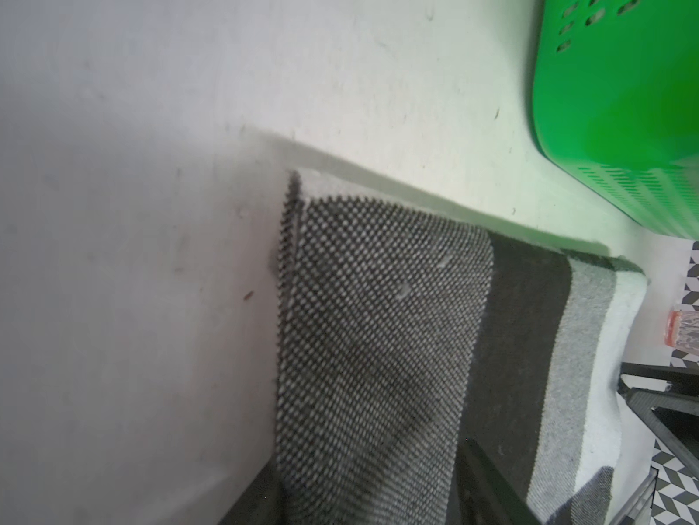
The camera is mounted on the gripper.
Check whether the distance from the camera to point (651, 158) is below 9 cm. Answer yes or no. no
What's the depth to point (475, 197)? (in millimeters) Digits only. 145
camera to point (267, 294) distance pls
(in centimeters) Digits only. 8.8
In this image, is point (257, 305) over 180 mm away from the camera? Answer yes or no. no
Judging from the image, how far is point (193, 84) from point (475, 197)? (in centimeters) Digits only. 12.4
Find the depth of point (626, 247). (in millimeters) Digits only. 297
